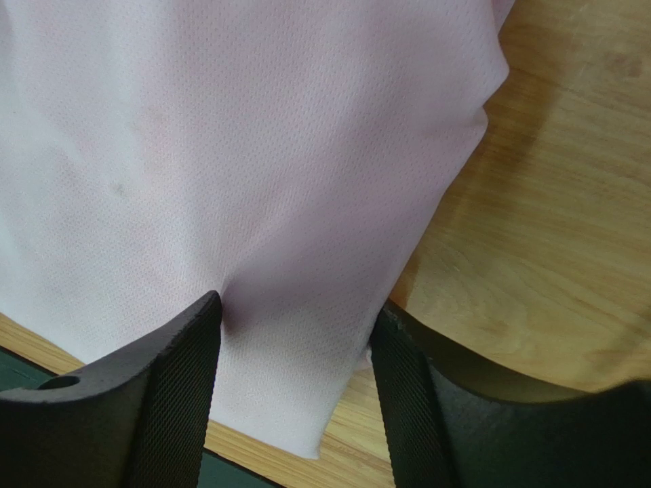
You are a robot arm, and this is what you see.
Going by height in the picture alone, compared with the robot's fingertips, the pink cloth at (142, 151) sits higher.
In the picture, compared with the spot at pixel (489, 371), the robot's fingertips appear higher.
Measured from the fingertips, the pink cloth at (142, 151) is 7.5 centimeters away.
